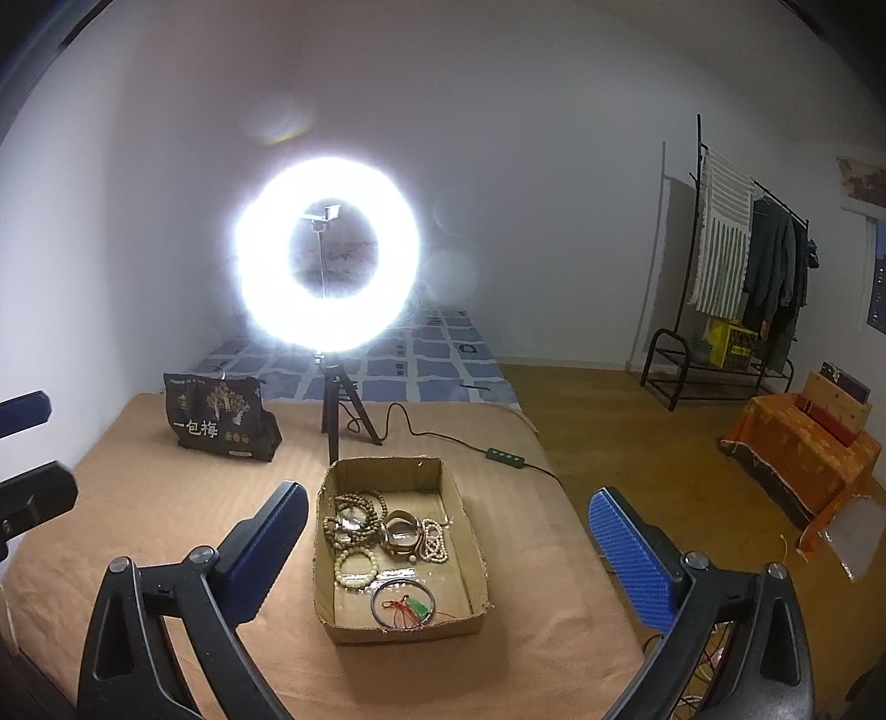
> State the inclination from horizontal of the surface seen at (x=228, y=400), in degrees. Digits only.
88
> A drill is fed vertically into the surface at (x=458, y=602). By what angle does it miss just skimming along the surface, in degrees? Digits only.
88
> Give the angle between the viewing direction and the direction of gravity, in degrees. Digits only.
70
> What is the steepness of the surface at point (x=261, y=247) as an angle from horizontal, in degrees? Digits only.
78
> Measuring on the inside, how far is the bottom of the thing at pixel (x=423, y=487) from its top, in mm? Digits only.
57
